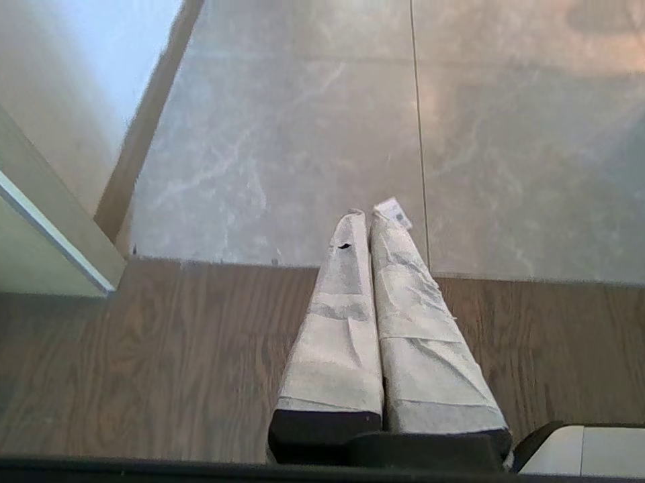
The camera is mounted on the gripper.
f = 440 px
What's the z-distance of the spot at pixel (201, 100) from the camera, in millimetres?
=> 1046 millimetres.
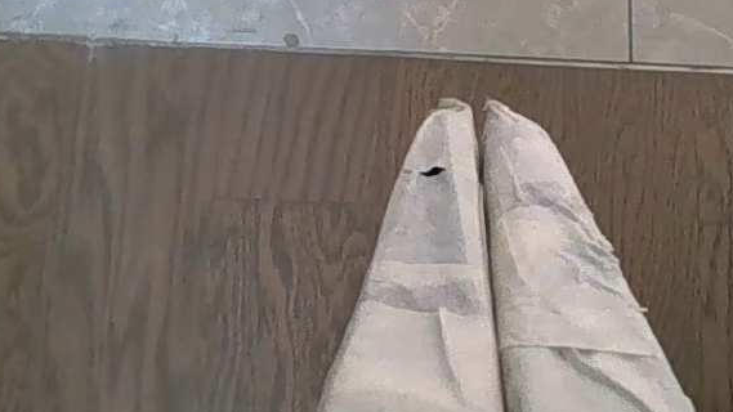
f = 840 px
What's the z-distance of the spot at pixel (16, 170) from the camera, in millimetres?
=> 690 millimetres.
